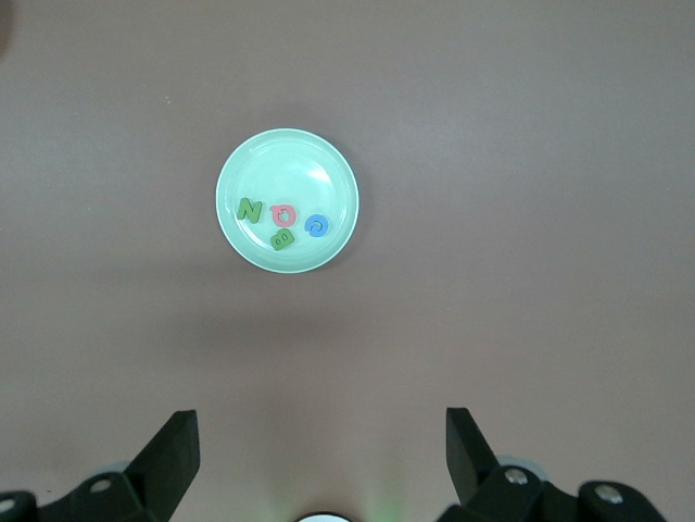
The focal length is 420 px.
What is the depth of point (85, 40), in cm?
57.7
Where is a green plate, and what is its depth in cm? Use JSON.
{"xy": [288, 196], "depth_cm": 60.1}
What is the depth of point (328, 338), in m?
0.639
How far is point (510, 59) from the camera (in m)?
0.568
